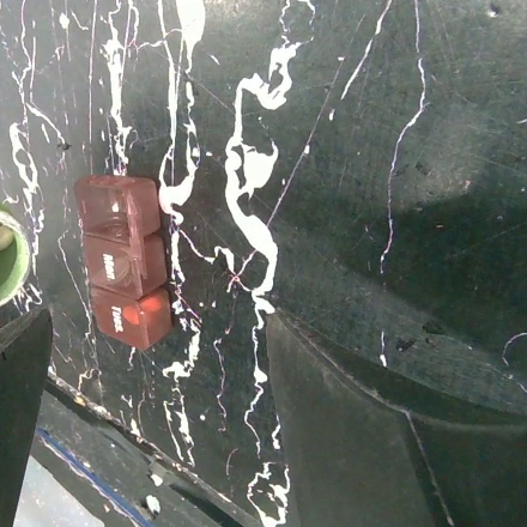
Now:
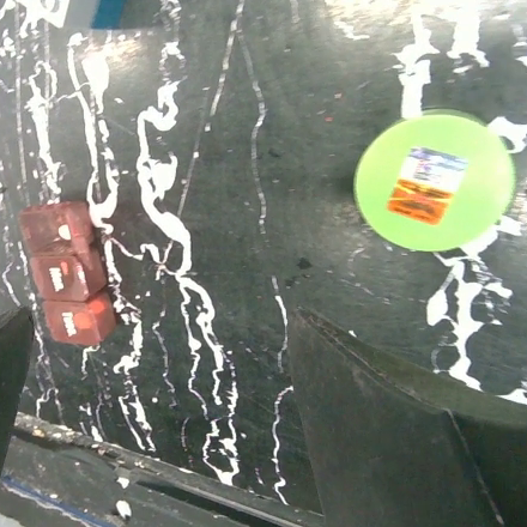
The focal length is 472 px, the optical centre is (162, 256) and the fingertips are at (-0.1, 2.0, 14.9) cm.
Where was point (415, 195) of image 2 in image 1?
out of view
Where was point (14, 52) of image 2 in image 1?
out of view
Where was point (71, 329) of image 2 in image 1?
[118, 325]
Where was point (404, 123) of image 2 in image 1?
out of view
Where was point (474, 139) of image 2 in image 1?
out of view
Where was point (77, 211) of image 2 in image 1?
[143, 191]
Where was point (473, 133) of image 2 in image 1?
out of view
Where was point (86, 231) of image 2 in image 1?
[150, 218]
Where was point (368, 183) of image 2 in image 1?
out of view
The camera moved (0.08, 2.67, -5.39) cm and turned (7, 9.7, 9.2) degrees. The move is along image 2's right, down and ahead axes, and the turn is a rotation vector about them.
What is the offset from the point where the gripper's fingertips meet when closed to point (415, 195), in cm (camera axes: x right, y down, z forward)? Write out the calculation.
Same point in image 1: out of view, so can't triangulate
Estimated depth ≈ 16.7 cm
Right of the camera ≈ 9.1 cm
Down from the camera ≈ -2.2 cm
From the fingertips = (right, down, depth) - fingertips = (9.1, -2.2, 16.7) - (-0.1, 2.0, 14.9) = (9.2, -4.2, 1.8) cm
Between the fingers? no
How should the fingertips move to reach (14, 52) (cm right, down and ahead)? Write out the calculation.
Same point in image 1: out of view, so can't triangulate
Estimated depth ≈ 26.0 cm
Right of the camera ≈ -8.2 cm
Down from the camera ≈ -11.4 cm
From the fingertips = (right, down, depth) - fingertips = (-8.2, -11.4, 26.0) - (-0.1, 2.0, 14.9) = (-8.1, -13.4, 11.1) cm
Between the fingers? no
